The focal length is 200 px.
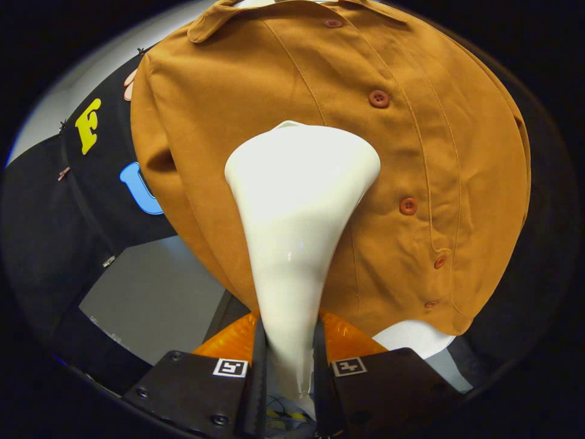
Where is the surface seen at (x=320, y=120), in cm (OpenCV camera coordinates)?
(2.0, -8.2, 12.6)

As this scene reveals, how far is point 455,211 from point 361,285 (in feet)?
0.410

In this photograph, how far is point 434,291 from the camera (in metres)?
0.170

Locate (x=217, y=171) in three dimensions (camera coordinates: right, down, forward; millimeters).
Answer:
(-61, -46, 152)

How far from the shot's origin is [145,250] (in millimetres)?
401

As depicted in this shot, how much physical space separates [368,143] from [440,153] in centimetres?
5.9

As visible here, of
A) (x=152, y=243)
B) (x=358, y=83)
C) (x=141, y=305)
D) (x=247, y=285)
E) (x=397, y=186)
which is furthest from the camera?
(x=152, y=243)

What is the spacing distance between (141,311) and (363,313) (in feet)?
1.049

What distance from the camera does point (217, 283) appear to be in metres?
0.224

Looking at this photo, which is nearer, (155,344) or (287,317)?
(287,317)

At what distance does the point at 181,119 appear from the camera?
0.432ft

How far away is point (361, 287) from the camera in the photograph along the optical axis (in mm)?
188

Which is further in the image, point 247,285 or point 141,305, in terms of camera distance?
point 141,305

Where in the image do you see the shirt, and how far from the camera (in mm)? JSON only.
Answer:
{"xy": [445, 201], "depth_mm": 129}

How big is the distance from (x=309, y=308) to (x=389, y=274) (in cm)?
10.6

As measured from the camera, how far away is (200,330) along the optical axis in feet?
0.534

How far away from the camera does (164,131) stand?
0.466 ft

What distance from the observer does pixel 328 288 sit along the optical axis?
194 millimetres
